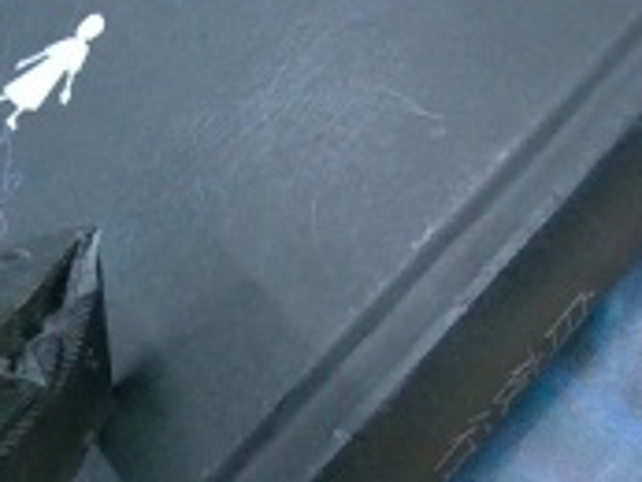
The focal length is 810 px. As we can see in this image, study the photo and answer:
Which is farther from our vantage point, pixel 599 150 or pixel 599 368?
pixel 599 368

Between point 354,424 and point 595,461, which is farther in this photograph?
point 595,461

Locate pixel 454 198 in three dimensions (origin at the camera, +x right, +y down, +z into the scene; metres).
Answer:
(0.018, -0.006, 0.108)

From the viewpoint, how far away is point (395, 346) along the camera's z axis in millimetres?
100

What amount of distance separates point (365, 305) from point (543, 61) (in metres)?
0.045

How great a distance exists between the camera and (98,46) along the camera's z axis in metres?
0.125

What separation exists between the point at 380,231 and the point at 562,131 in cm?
2.9

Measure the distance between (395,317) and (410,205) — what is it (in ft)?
0.051

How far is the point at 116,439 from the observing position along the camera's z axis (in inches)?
3.57

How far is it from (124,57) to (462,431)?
0.245ft

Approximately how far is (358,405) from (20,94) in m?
0.071

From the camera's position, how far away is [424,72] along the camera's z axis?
0.118m

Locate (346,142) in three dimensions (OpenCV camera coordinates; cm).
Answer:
(0.4, -1.4, 11.4)

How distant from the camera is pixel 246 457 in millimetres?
98

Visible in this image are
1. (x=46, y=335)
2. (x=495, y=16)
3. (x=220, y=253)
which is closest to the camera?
(x=46, y=335)

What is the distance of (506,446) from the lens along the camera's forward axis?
0.130 metres

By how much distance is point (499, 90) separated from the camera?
0.376 feet

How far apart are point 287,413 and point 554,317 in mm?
44

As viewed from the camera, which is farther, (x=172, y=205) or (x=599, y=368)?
(x=599, y=368)

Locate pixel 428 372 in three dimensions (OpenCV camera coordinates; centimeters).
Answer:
(1.4, 1.7, 10.3)

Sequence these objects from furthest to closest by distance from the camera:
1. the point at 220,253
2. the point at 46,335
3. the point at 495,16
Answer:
the point at 495,16
the point at 220,253
the point at 46,335

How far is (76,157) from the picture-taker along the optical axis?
0.113 metres

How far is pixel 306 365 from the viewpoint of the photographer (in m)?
0.101
